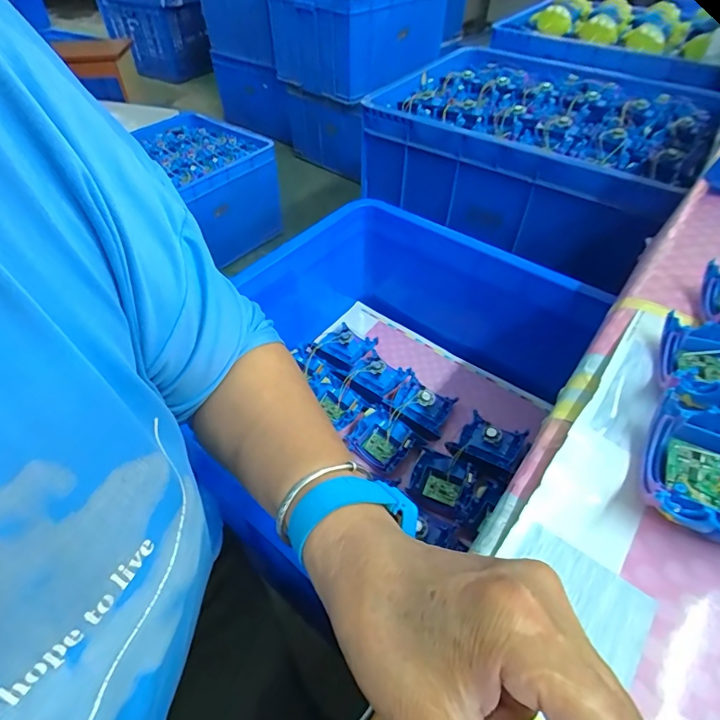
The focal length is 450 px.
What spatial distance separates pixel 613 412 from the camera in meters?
0.324

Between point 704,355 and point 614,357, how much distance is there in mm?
56

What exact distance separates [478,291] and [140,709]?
0.598 m

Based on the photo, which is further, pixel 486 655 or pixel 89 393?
pixel 89 393

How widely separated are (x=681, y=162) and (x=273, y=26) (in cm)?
180.9

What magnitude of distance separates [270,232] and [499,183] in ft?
3.760

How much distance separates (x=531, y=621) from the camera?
0.147m

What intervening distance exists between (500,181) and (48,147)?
0.714 meters

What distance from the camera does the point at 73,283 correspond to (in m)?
0.175

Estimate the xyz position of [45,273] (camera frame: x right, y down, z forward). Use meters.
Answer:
(-0.119, -0.033, 0.166)

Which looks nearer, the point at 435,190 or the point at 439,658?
the point at 439,658

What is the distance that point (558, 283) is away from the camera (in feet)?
1.889

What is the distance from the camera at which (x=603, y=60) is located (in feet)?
2.665

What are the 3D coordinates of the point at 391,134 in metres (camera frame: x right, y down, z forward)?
(0.058, -0.417, 0.820)

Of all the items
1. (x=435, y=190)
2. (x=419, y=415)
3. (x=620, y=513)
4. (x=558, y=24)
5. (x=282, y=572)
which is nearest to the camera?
(x=620, y=513)

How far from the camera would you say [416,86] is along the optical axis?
3.013 ft

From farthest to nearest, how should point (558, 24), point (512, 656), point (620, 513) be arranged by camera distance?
point (558, 24) > point (620, 513) > point (512, 656)

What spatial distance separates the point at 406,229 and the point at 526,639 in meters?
0.605

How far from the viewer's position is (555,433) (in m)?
0.319

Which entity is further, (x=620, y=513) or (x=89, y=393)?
(x=620, y=513)

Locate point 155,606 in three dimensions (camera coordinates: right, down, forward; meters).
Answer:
(-0.097, 0.117, 0.212)

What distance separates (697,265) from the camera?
42.4 centimetres

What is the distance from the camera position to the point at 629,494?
0.285m
